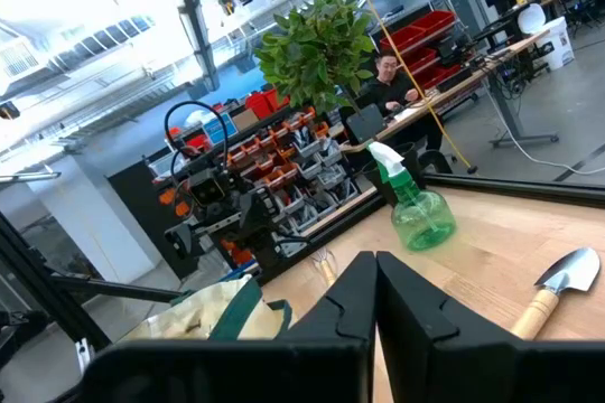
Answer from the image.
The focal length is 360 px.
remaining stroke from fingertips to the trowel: 19.0 cm
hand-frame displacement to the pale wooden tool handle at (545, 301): right 16.8 cm / down 13.0 cm / forward 16.5 cm
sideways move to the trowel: right 20.4 cm
